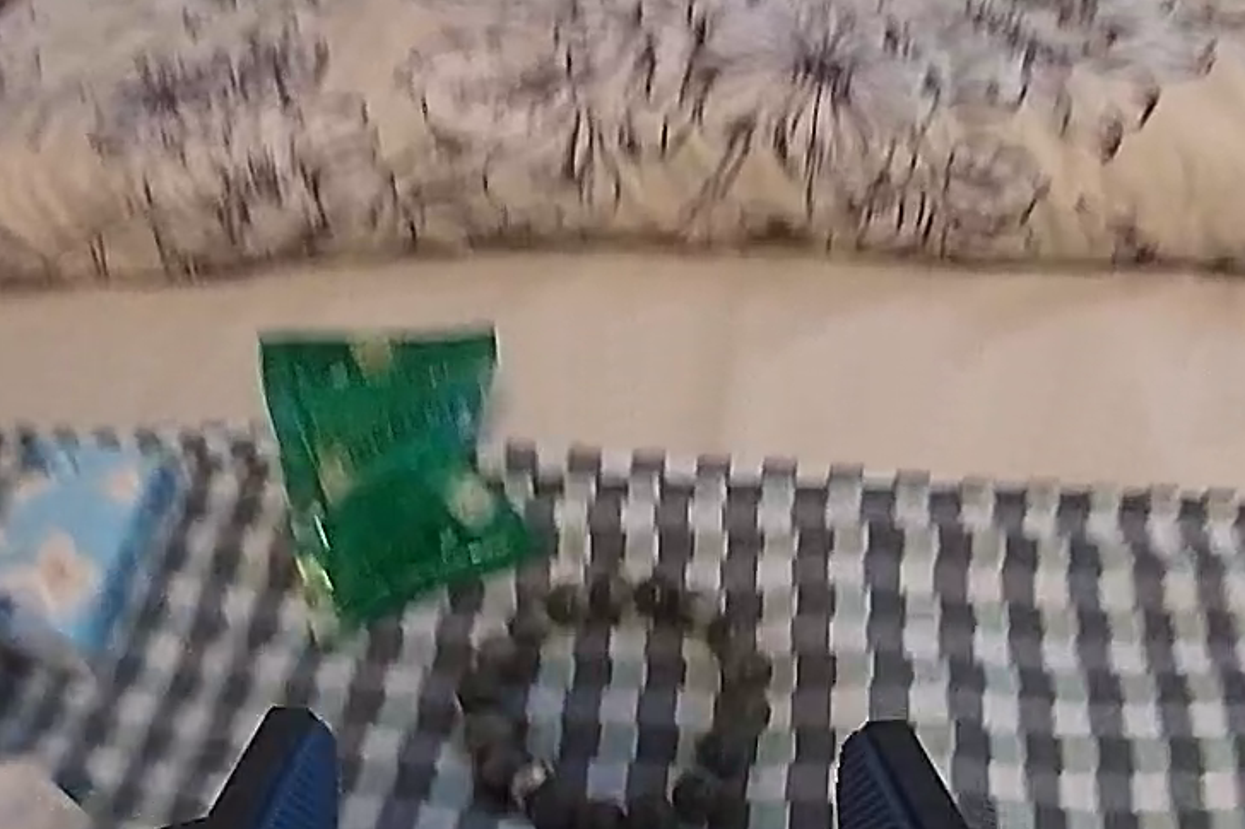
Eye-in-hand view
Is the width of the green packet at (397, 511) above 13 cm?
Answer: no
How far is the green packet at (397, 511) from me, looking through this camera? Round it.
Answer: approx. 28 cm
